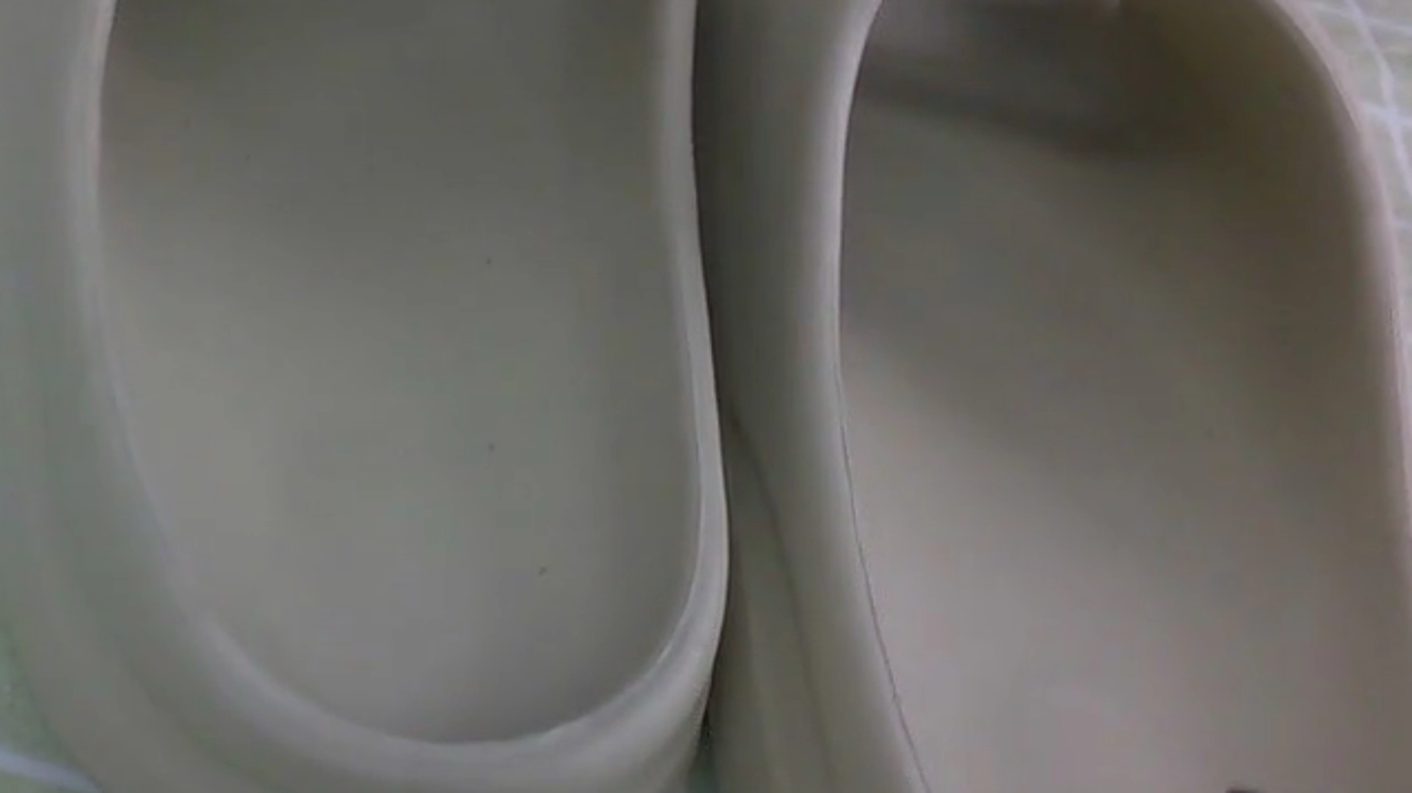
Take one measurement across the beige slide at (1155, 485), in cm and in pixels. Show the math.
Real size ≈ 9.3 cm
Edge pixels: (729, 499), (1407, 478)
Size in the image = √((1407 − 729)² + (499 − 478)²) = 678 px
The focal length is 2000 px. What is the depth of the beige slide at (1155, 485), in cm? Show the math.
Distance from the camera = focal length × real size / size in the image = 2000 × 9.3 / 678 = 27.4 cm
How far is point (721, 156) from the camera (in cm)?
28.1
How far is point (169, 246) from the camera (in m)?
0.271
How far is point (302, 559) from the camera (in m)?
0.241
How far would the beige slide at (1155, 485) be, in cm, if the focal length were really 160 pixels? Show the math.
Distance from the camera = focal length × real size / size in the image = 160 × 9.3 / 678 = 2.2 cm
